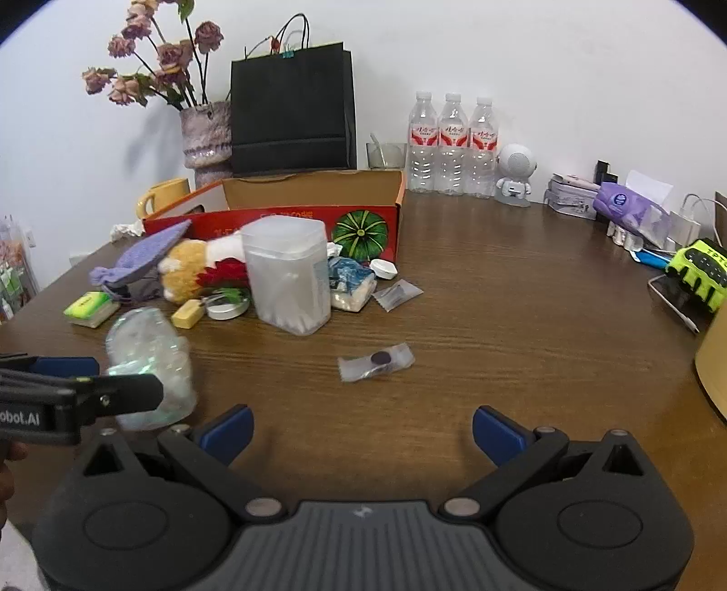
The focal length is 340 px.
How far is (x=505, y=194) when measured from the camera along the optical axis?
0.638 m

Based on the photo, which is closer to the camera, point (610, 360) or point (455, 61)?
point (610, 360)

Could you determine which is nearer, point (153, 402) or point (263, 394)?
point (153, 402)

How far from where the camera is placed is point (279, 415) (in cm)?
20.0

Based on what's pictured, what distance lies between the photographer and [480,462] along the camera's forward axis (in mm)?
169

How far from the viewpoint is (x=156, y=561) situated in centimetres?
3.6

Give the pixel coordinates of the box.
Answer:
(293, 209)

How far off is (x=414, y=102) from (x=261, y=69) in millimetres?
332

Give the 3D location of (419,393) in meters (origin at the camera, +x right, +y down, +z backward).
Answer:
(0.035, 0.042, -0.214)

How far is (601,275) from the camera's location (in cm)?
36.2

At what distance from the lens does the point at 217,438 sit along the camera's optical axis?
0.099 m

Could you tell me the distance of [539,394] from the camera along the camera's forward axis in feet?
0.677

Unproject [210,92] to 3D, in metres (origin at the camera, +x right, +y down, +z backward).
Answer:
(-0.383, -0.587, -0.627)

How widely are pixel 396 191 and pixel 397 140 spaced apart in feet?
0.800

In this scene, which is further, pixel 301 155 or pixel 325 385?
pixel 301 155

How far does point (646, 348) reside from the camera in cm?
23.8

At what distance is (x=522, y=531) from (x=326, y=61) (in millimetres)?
701

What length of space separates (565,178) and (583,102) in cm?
21.2
